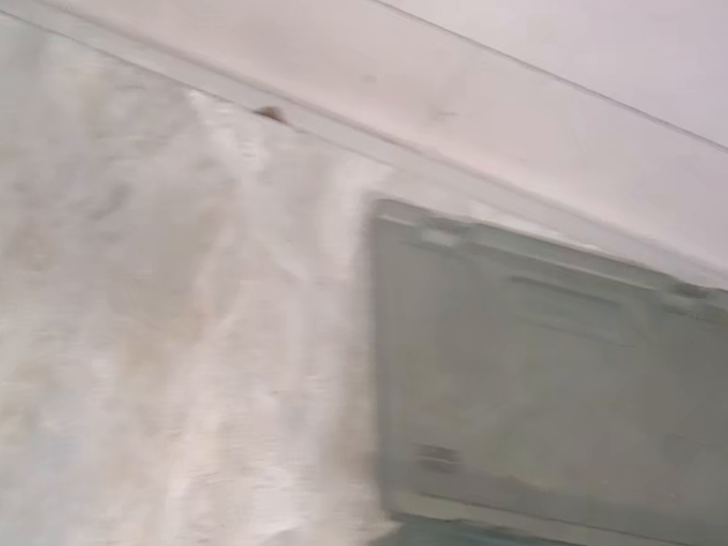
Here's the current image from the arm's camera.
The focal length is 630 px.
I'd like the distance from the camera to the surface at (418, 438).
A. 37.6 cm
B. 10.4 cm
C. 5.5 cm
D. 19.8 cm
A
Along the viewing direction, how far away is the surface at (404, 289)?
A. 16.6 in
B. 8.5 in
A
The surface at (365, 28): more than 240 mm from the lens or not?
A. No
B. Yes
B
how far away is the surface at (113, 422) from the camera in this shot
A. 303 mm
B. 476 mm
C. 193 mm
A
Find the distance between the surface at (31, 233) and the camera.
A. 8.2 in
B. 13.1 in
B
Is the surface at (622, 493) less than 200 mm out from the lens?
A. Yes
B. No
B
